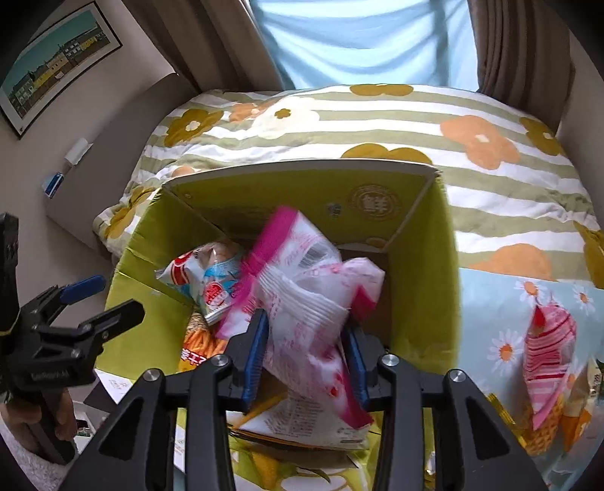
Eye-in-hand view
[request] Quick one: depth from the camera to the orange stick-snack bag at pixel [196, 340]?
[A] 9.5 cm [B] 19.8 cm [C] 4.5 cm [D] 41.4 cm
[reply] B
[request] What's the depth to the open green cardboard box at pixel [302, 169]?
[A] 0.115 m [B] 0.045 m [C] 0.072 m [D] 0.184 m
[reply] D
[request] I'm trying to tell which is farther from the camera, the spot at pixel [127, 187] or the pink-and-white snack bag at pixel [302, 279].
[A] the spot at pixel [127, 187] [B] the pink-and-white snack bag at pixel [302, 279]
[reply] A
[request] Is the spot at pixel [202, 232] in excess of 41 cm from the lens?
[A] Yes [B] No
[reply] B
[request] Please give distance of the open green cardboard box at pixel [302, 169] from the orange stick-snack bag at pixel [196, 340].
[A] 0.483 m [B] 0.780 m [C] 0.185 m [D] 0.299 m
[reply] C
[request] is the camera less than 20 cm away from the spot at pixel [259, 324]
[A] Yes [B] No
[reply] A
